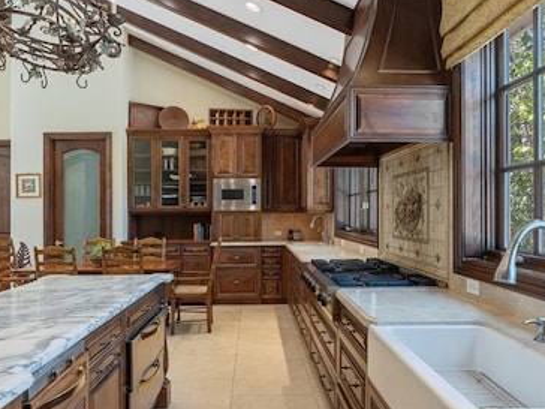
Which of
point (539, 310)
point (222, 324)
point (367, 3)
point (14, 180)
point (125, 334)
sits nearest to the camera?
point (539, 310)

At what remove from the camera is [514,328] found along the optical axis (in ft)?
5.24

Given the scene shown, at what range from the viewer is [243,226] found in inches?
233

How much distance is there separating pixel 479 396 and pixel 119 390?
5.10ft

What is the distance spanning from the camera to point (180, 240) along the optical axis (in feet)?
19.6

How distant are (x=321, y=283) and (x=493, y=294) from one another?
101cm

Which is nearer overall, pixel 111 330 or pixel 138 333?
pixel 111 330

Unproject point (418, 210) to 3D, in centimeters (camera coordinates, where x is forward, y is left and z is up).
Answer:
(281, -98, -4)

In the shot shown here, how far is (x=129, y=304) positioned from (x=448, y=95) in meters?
1.97

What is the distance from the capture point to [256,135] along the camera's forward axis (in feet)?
19.3

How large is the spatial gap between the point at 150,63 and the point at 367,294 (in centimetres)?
543

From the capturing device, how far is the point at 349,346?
2.03 metres

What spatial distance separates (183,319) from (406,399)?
4112 mm

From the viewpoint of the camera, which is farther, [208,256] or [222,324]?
[208,256]

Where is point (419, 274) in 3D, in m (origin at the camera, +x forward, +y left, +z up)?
(2.70, -0.95, -0.46)

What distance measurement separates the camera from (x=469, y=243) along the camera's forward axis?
223 cm

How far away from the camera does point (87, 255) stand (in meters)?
4.66

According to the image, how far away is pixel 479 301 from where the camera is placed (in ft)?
6.66

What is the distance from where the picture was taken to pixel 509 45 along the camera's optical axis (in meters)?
2.13

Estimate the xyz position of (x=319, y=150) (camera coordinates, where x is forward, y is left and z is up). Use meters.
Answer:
(3.42, -0.39, 0.44)

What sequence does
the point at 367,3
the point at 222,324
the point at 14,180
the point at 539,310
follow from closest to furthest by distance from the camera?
the point at 539,310 → the point at 367,3 → the point at 222,324 → the point at 14,180

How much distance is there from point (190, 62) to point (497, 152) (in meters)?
4.91

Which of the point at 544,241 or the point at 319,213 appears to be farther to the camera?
the point at 319,213
